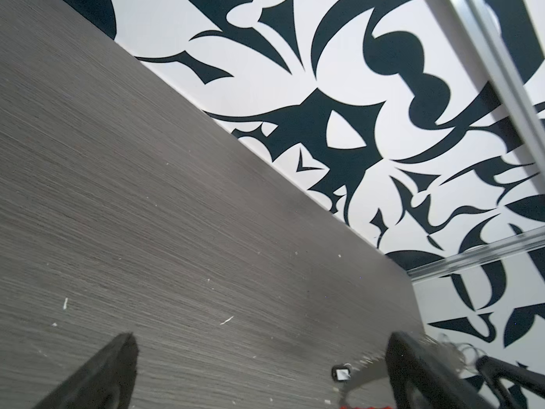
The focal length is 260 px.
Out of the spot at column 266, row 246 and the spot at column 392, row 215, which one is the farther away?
spot at column 392, row 215
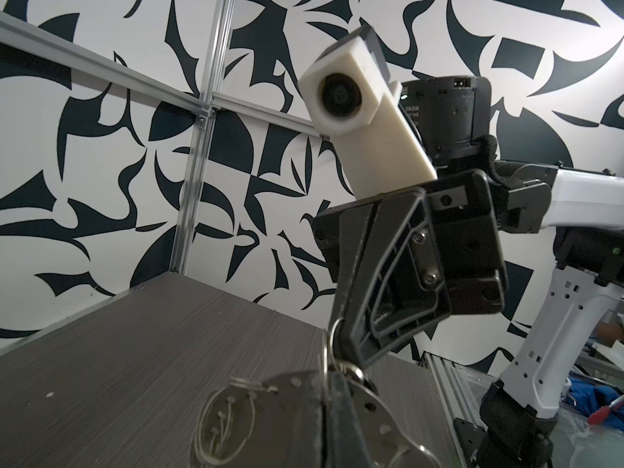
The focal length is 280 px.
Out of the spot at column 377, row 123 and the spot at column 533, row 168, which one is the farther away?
spot at column 533, row 168
